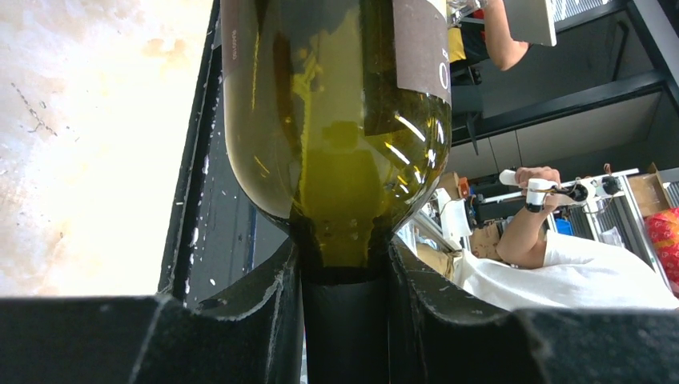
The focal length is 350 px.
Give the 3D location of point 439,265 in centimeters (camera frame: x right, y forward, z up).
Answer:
(27.7, 101.7, -21.6)

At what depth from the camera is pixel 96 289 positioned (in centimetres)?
20.2

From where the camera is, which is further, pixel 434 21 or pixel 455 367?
pixel 434 21

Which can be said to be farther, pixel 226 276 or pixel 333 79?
pixel 226 276

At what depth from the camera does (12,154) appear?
0.181 metres

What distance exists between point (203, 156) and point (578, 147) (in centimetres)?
472.9

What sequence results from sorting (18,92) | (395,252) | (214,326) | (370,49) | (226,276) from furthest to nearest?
(226,276) > (18,92) > (395,252) > (370,49) > (214,326)

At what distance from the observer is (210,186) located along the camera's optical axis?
0.296 meters

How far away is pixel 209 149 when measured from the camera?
0.305 metres

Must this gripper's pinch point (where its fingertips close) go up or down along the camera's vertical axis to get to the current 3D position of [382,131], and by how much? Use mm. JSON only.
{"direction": "up", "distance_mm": 35}

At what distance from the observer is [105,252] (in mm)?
211

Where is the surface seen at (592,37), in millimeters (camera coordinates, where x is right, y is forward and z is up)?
(2825, 3897, 1766)

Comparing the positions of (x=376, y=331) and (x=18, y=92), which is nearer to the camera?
(x=376, y=331)

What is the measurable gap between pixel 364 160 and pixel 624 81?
15.630 feet

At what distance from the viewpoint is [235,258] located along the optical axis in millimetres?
303

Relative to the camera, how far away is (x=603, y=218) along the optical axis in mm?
3277

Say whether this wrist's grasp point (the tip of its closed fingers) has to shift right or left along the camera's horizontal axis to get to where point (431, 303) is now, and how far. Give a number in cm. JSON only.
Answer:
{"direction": "right", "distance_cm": 1.8}

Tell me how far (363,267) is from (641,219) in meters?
3.839

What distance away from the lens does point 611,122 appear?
3.794 meters

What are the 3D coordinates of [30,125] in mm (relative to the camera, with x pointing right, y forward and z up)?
(-175, 191, 37)

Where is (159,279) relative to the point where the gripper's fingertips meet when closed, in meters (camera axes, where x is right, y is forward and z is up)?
(-0.129, 0.089, -0.042)

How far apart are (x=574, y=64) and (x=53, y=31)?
15.890ft

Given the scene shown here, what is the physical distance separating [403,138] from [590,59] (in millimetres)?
4915

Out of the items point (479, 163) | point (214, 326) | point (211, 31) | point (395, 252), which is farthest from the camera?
point (479, 163)

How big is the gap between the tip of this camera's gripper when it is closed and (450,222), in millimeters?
899

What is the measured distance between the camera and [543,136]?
3.999 meters

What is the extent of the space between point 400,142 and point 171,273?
0.222 metres
